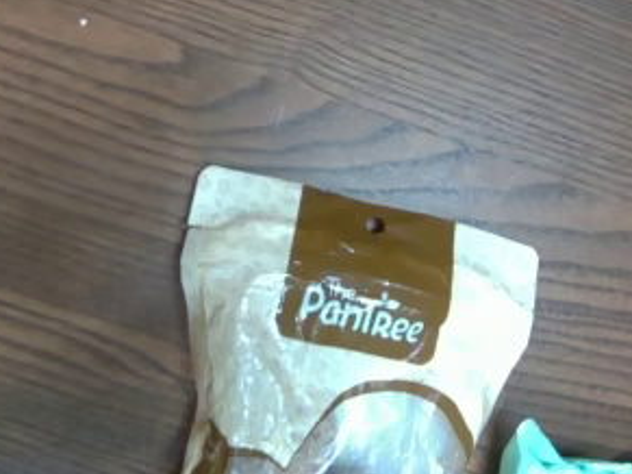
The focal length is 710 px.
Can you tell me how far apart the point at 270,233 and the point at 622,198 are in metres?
0.165

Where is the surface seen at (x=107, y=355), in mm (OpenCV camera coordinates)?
(-88, 50, 295)

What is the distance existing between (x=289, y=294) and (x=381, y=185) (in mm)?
69

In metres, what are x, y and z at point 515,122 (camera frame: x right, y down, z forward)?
(0.090, -0.052, 0.322)

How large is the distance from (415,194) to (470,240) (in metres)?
0.031

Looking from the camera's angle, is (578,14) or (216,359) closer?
(216,359)

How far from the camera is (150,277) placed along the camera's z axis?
11.73 inches

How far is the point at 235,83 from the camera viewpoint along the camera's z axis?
30.4 cm

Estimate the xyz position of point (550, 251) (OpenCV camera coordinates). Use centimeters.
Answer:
(10.6, 0.6, 32.3)

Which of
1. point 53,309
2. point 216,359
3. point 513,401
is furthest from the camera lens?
point 513,401

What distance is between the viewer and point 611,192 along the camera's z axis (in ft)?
1.075

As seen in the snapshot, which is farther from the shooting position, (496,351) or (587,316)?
(587,316)

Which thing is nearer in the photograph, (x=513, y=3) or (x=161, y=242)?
(x=161, y=242)

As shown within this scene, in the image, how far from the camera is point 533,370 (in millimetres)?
321

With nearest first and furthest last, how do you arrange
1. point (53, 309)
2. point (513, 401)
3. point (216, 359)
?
point (216, 359), point (53, 309), point (513, 401)

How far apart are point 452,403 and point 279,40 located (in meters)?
0.171

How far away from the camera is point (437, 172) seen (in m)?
0.316

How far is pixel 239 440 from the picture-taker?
0.877ft

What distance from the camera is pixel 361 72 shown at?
31.2cm

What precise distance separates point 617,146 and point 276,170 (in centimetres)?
15.8

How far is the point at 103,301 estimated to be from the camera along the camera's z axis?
29.5 cm

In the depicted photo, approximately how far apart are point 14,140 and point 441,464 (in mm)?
222

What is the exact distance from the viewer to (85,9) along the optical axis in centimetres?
29.6
